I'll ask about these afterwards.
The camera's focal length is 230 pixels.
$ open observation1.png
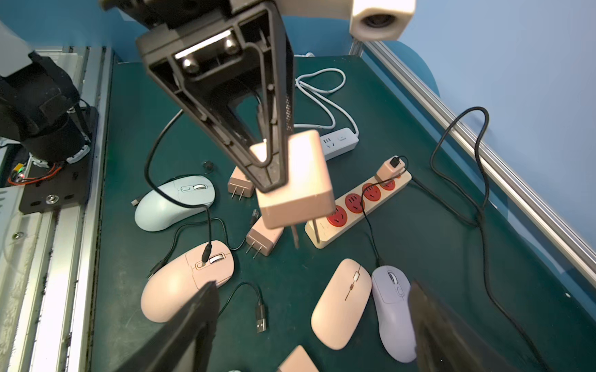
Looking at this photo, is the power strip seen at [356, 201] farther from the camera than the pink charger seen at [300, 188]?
Yes

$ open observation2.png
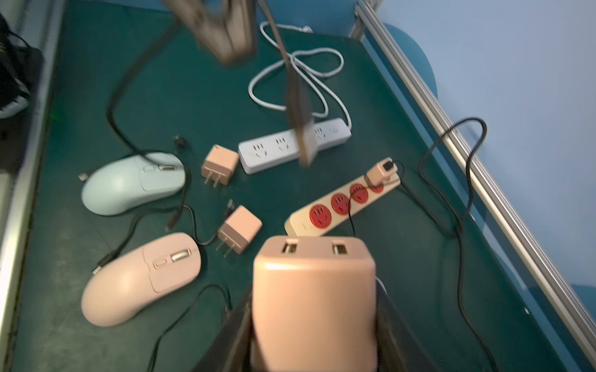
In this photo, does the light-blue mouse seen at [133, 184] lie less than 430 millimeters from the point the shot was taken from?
Yes

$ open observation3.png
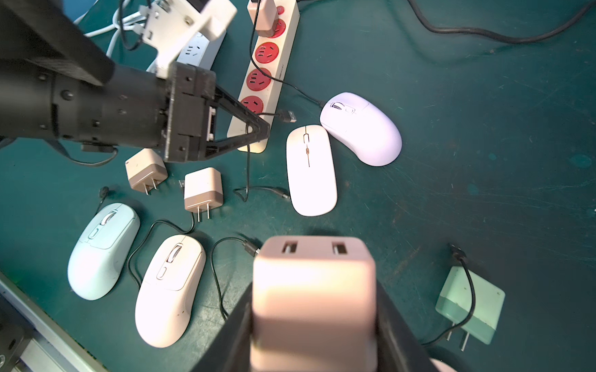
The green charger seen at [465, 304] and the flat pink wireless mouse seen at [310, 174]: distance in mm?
193 millimeters

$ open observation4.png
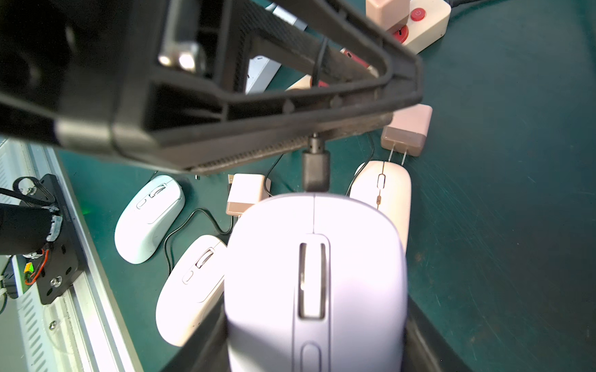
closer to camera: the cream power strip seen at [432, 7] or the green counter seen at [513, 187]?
The green counter

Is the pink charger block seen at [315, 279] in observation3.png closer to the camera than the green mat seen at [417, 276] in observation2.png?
Yes

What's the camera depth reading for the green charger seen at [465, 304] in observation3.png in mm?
211 millimeters

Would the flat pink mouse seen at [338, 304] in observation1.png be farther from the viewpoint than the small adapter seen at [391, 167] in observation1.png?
No

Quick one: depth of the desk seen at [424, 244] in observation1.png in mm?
437 millimeters

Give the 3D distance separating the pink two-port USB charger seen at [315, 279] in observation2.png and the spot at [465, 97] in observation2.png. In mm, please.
621 millimeters

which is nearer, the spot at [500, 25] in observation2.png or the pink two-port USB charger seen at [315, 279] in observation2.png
The pink two-port USB charger seen at [315, 279] in observation2.png

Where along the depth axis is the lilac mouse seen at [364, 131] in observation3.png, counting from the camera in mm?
273 millimeters

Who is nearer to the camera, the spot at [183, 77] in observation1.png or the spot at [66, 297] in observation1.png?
The spot at [183, 77] in observation1.png

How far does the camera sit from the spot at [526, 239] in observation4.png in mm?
193 millimeters

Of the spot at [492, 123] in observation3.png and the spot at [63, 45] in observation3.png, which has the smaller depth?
The spot at [63, 45] in observation3.png

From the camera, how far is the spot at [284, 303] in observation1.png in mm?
340 millimeters

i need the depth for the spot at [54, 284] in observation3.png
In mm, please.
332 millimeters

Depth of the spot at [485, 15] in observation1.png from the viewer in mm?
455 millimeters

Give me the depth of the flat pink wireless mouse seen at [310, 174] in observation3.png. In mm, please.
279 millimeters

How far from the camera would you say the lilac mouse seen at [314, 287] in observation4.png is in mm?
69 millimeters

